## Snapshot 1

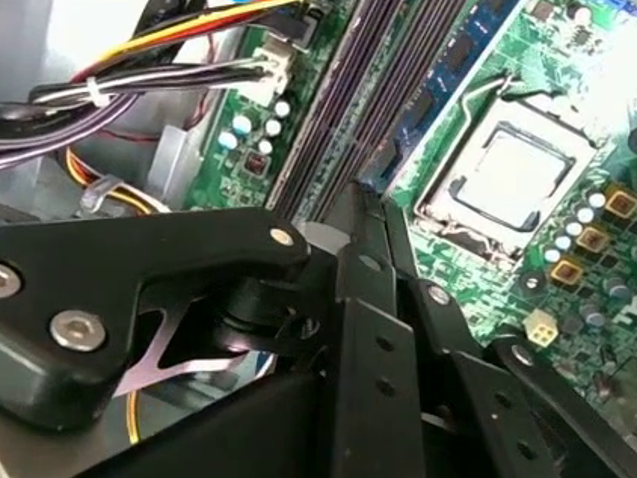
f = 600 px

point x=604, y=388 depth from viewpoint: 28.7 cm
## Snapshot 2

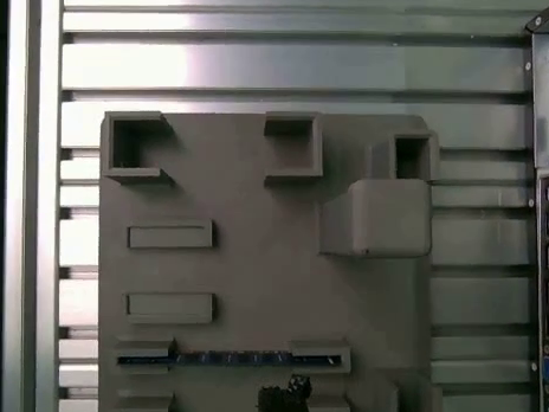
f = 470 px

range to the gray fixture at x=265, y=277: 30.3 cm
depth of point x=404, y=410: 28.1 cm
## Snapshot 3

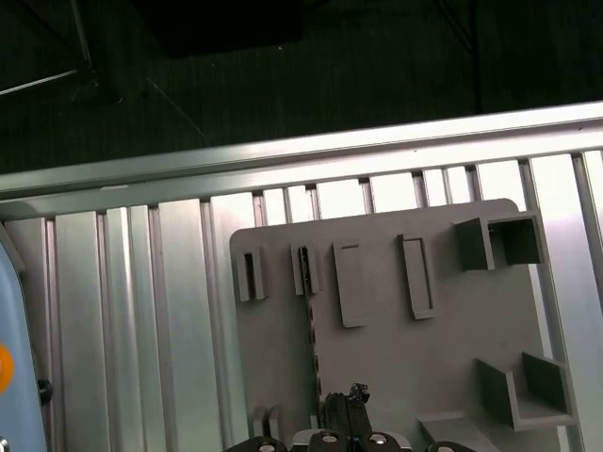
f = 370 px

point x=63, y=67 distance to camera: 112.5 cm
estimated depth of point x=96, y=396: 26.4 cm
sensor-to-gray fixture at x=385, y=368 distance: 25.7 cm
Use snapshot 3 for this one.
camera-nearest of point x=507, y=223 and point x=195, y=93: point x=507, y=223
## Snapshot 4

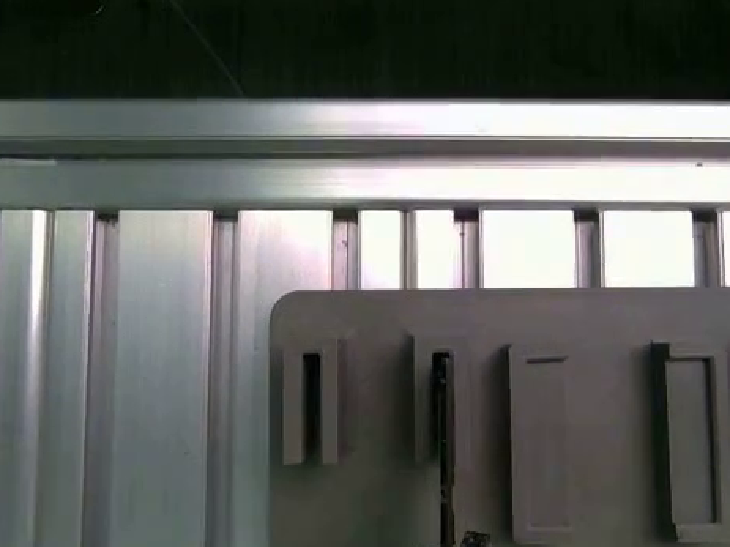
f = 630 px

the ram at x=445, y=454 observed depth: 16.1 cm
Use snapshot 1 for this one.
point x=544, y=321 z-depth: 27.1 cm
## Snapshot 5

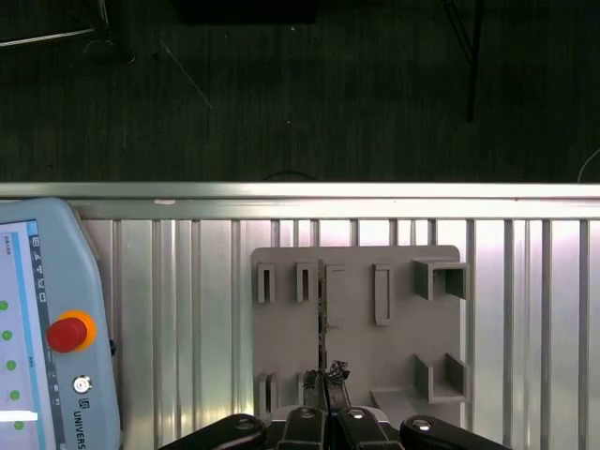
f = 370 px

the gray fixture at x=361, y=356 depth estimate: 36.8 cm
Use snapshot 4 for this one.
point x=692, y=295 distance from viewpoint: 19.1 cm
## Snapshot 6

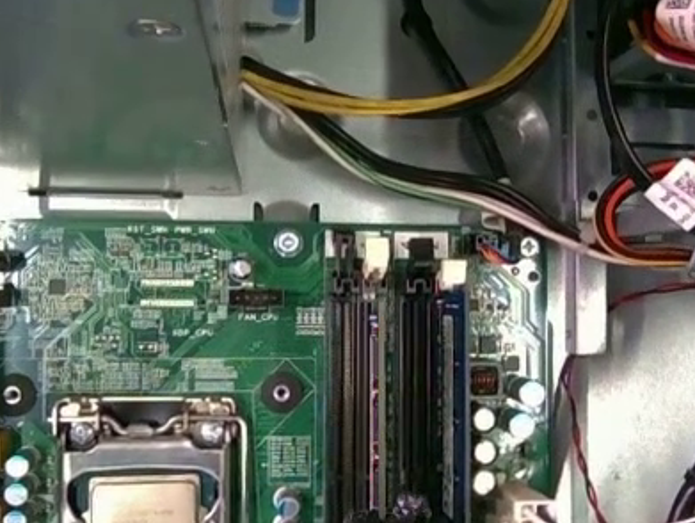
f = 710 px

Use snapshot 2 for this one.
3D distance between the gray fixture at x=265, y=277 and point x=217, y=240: 3.9 cm
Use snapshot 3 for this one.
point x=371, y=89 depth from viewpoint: 107.7 cm
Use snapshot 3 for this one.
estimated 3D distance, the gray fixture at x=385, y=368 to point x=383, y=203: 11.6 cm
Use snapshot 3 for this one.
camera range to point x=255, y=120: 107.7 cm
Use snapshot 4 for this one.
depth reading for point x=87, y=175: 20.7 cm
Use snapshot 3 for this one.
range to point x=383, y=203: 27.2 cm
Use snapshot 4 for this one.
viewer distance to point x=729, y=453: 17.4 cm
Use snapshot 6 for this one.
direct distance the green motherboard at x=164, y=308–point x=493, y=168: 11.0 cm
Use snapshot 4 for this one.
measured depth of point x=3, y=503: 20.0 cm
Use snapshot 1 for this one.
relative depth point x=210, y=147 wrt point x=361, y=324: 16.6 cm
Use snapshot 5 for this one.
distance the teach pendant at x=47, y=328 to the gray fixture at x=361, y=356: 29.6 cm
